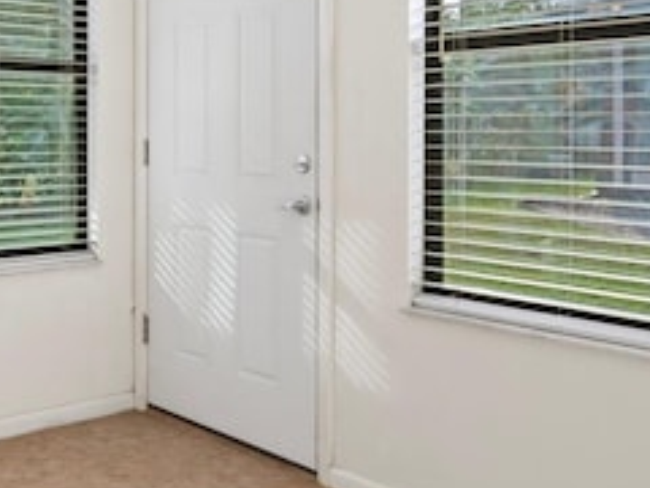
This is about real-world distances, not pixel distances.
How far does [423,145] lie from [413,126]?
0.07 m

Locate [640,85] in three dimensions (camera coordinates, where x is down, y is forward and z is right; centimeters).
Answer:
(-42, 265, 79)

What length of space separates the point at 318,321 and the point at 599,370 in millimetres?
994

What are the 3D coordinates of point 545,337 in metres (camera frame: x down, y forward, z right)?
(0.25, 2.85, 0.58)

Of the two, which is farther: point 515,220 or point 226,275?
point 226,275

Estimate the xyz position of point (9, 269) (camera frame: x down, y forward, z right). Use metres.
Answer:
(0.11, 3.64, -1.26)

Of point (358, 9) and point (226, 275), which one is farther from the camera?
point (226, 275)

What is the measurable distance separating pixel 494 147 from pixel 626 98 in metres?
0.41

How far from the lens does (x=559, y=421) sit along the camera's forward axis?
285 centimetres

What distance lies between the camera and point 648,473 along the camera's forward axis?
2.71 metres

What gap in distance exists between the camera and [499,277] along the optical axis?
9.86 ft

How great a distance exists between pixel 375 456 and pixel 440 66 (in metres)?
1.29

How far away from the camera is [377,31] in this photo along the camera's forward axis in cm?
315

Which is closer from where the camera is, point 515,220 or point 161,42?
point 515,220

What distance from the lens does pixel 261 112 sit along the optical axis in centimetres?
357

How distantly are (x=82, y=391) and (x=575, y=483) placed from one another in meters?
2.00

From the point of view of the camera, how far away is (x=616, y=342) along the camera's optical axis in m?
2.72

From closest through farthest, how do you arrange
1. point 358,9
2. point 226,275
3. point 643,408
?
point 643,408
point 358,9
point 226,275

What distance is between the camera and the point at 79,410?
3.92 meters

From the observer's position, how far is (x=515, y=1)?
2.86 m

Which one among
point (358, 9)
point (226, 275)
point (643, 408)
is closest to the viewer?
point (643, 408)

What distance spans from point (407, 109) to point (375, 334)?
75cm

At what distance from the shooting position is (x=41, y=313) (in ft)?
12.4
